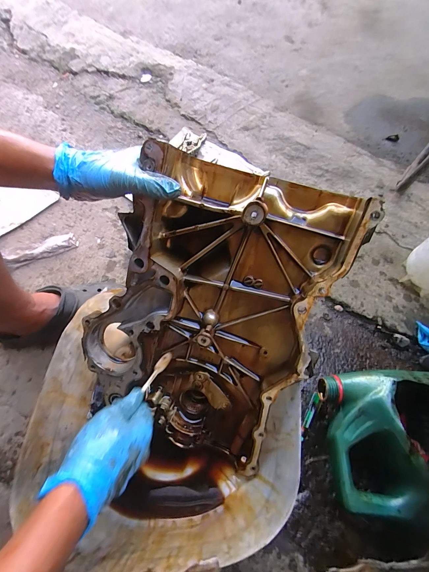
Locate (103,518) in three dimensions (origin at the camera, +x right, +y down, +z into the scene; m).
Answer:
(-0.151, 0.316, 0.355)

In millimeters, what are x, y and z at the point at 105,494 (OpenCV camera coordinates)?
(-102, 195, 245)

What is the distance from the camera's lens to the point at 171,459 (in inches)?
15.97

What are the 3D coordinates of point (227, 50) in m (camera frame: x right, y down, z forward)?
(0.052, -0.947, 1.054)

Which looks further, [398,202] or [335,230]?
[398,202]

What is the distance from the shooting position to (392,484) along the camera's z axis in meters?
0.344

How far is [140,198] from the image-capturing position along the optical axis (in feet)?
0.956

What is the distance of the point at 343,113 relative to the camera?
840 millimetres

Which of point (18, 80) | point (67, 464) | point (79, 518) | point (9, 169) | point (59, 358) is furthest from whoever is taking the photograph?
point (18, 80)

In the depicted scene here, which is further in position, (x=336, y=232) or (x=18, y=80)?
(x=18, y=80)

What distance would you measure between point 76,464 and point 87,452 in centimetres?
1.3

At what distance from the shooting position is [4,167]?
0.277m

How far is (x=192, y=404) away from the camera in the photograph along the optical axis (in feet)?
1.320

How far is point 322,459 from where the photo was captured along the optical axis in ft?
1.408

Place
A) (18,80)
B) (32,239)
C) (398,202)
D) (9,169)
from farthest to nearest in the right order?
(18,80)
(398,202)
(32,239)
(9,169)

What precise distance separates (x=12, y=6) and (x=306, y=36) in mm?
1238

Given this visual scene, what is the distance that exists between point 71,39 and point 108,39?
141 millimetres

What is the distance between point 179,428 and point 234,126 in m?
0.841

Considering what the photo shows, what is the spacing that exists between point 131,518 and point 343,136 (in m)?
1.019

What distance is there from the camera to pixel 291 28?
1.074 metres

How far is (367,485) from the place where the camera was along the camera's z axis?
35.3 centimetres

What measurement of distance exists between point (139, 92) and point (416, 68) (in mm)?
989

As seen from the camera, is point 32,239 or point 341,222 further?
point 32,239
